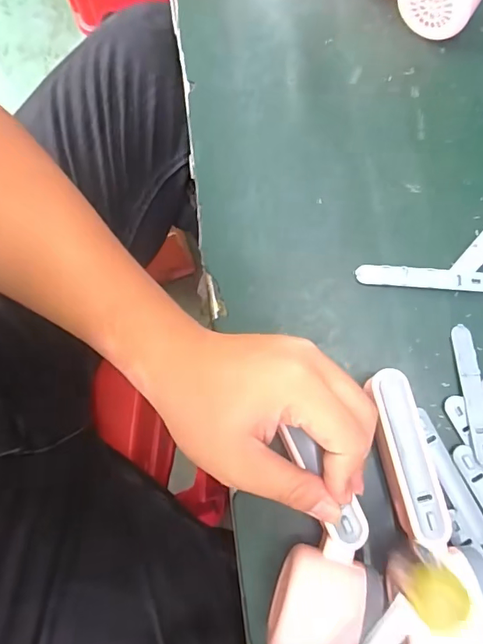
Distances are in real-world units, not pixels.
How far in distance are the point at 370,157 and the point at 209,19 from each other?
0.578ft

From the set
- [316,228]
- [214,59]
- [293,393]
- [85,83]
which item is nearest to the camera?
[293,393]

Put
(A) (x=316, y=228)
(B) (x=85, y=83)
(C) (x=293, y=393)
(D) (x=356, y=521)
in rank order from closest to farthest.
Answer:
(C) (x=293, y=393), (D) (x=356, y=521), (A) (x=316, y=228), (B) (x=85, y=83)

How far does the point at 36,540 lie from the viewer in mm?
391

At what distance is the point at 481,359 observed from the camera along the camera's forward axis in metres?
0.312

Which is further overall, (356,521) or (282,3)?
(282,3)

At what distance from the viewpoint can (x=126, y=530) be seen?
41.5 cm

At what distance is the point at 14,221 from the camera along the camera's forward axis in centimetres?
27.2

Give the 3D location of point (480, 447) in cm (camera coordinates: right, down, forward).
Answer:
(16.0, 8.3, 29.4)

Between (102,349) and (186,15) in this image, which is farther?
(186,15)

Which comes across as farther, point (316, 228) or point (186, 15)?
point (186, 15)

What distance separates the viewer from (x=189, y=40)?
1.251ft

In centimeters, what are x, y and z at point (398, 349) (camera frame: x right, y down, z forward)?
(11.3, 2.0, 32.2)

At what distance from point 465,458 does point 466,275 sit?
5.05 inches

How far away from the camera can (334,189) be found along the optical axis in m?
0.351

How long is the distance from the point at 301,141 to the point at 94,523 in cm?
35.8

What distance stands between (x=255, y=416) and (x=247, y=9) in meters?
0.338

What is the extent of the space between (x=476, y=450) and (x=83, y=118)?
431 mm

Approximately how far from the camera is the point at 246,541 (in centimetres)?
31.1

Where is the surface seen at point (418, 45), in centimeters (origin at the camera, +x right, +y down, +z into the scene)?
(14.6, -22.6, 36.5)

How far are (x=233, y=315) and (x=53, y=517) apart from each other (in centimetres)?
22.6

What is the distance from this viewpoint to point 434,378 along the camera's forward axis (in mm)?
314

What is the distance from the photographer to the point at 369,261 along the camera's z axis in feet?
1.092
